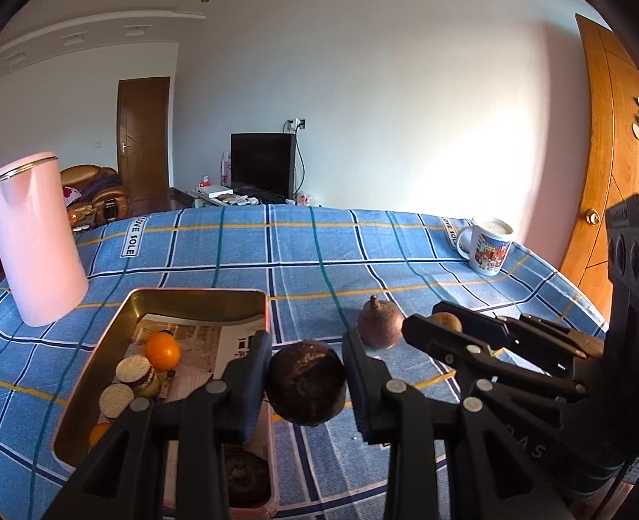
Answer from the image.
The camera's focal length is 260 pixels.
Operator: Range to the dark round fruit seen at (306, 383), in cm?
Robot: Around 9.4 cm
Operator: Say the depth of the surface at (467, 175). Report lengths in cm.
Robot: Around 104.1 cm
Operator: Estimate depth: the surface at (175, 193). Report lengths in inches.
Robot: Around 147.0 in
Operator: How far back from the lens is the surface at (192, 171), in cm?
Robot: Around 305.9 cm
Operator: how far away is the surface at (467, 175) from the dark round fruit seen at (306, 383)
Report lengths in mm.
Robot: Around 1265 mm
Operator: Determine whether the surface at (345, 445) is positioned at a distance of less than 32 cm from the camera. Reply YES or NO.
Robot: YES
